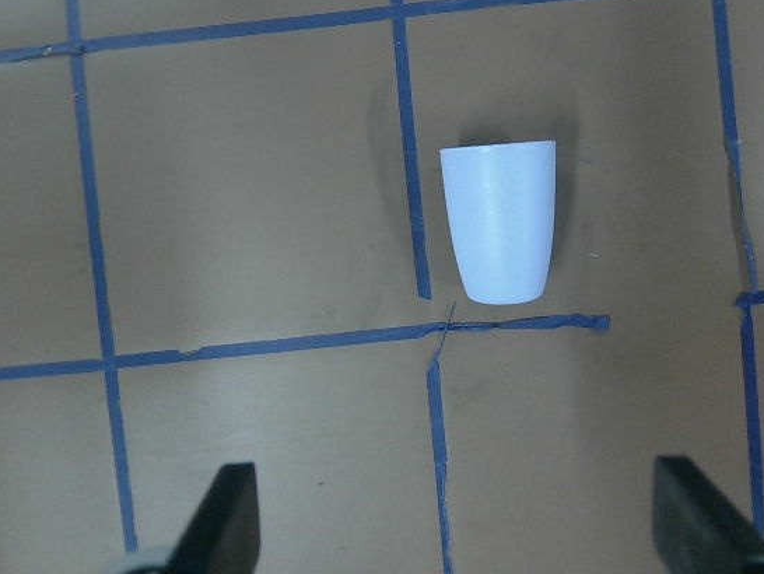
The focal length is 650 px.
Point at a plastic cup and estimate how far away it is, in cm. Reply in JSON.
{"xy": [498, 185], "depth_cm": 41.8}
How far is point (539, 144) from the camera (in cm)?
41.8
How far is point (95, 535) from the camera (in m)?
0.505
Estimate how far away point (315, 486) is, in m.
0.500
